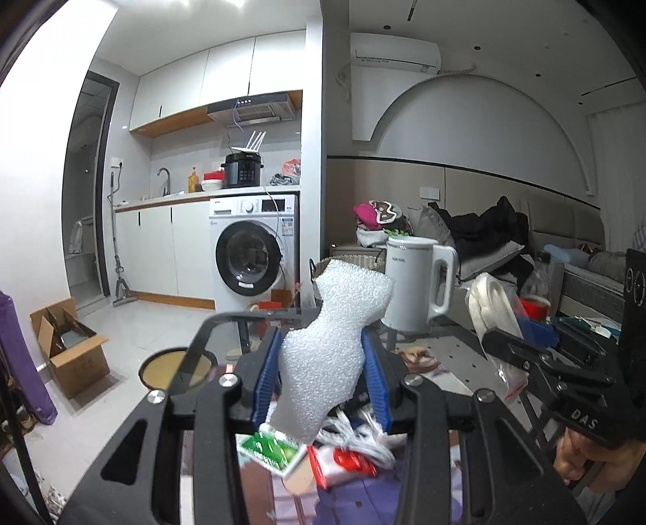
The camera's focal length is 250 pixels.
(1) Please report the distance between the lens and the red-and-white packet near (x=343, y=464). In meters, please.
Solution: About 0.208 meters
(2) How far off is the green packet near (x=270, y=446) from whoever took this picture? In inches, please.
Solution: About 9.7 inches
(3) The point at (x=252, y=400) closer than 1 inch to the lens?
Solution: No
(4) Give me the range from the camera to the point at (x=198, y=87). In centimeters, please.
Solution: About 150.7 centimeters
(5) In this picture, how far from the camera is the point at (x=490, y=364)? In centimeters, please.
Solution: About 40.1 centimeters
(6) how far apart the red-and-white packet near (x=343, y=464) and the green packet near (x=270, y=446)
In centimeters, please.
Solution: About 9.6 centimeters
